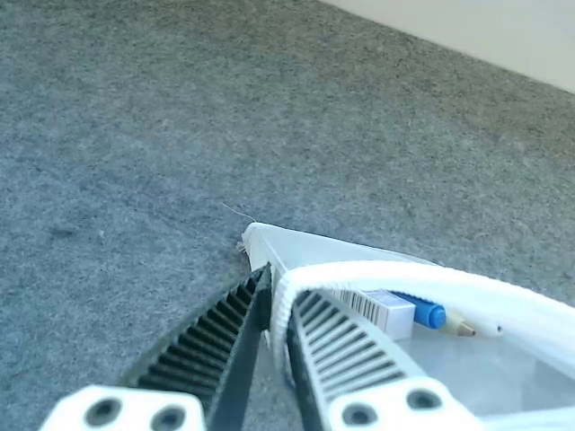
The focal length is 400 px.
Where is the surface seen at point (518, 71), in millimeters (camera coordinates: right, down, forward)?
(248, -153, 439)

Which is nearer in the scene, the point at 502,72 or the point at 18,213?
the point at 18,213

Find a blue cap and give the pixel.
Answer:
(429,315)

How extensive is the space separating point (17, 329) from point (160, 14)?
331mm

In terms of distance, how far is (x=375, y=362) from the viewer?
0.089m

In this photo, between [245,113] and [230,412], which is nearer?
[230,412]

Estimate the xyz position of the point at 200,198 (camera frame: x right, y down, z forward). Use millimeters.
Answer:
(-72, -12, 334)

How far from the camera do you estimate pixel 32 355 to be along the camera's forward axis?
0.865 feet

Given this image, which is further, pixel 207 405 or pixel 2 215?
pixel 2 215

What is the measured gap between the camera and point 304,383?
0.091 m

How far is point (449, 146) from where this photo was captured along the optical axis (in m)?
0.395

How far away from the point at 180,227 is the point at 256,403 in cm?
14.0

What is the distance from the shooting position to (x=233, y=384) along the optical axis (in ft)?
0.295

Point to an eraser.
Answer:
(381,311)

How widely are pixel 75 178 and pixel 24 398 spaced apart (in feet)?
0.533

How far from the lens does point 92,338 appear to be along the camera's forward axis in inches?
10.75

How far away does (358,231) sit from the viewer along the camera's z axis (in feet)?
1.108

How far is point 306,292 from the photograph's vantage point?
0.382 feet

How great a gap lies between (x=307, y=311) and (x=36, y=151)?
319 millimetres
